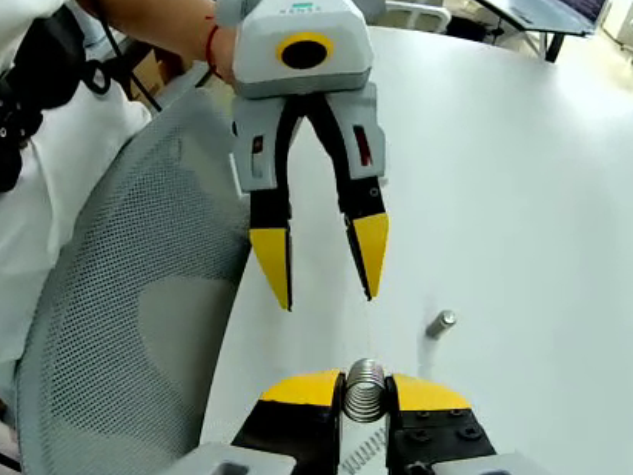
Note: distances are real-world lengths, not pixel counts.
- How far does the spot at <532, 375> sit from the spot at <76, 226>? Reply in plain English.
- I'd say 44.4 cm.
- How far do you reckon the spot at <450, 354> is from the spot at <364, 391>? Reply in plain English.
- Straight line: 21.3 cm.
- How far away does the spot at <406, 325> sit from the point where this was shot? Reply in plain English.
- Approximately 29.7 cm.
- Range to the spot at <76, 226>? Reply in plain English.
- 22.6 cm.
